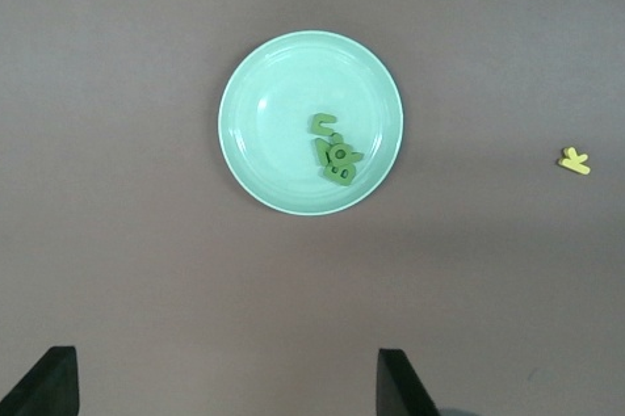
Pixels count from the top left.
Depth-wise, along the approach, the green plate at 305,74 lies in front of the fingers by 41 cm.
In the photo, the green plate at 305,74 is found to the right of the gripper.
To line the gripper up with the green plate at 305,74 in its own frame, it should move 6 cm right and 15 cm up.
